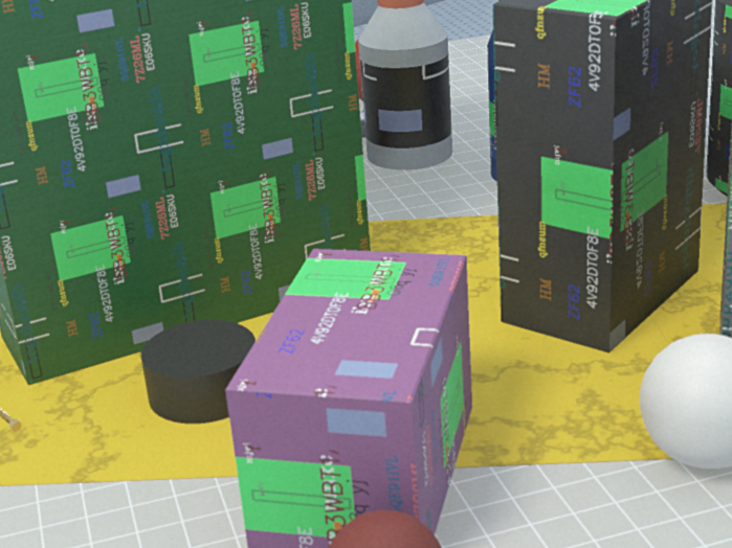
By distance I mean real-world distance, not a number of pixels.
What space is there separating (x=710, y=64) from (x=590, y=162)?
45.8 cm

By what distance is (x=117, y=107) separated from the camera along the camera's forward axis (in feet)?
1.882

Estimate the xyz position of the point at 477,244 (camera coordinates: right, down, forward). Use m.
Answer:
(0.063, -0.017, 0.711)

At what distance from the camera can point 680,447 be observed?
489 mm

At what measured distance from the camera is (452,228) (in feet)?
2.402

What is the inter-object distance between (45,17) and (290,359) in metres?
0.198

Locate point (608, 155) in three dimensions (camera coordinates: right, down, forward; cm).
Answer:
(10.6, -5.2, 55.0)

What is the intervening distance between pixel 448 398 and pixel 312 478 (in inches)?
2.88

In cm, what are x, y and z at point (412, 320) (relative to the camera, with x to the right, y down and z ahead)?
(1.7, 1.8, 47.9)

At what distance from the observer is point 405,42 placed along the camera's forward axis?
784 mm

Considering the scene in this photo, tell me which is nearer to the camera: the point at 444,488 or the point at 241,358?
the point at 444,488

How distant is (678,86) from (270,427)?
0.879 feet

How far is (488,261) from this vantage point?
0.690 meters

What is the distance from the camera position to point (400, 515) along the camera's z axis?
16.97 inches

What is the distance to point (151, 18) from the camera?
0.565 meters

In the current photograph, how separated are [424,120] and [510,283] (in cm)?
22.0

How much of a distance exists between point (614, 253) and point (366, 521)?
0.206 meters

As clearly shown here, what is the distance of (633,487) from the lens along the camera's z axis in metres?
0.502

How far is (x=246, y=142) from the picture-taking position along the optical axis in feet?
2.003
